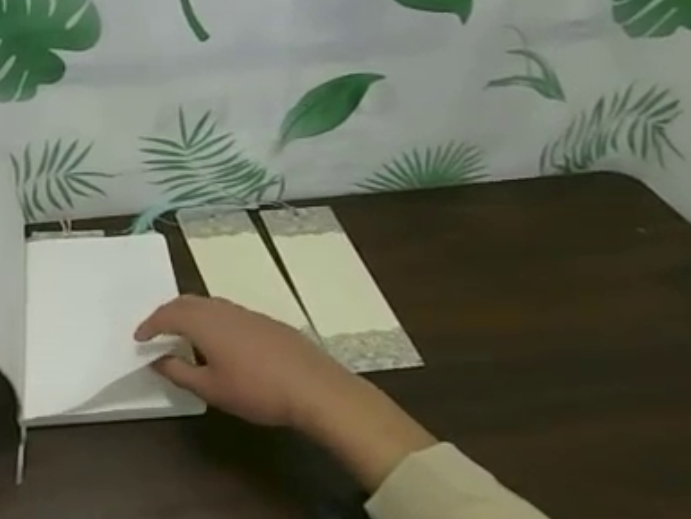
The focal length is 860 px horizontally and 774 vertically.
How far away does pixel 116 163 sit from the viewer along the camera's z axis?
802 mm

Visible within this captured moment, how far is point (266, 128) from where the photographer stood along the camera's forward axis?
0.840m

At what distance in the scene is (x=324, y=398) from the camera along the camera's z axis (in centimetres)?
57.6

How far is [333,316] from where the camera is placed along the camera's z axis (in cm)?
78.0

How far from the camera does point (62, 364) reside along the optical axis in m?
0.659

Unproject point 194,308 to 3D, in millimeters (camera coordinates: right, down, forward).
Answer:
(-109, 43, 660)

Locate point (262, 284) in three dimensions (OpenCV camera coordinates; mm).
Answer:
(-71, 26, 796)

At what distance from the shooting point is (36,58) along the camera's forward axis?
2.258 ft

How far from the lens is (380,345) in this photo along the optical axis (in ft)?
2.527

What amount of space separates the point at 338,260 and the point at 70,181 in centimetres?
26.1

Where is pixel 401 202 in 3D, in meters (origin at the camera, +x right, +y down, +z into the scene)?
(0.055, -0.064, 0.944)

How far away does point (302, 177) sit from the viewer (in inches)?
35.35

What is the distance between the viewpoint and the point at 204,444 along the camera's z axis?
659mm
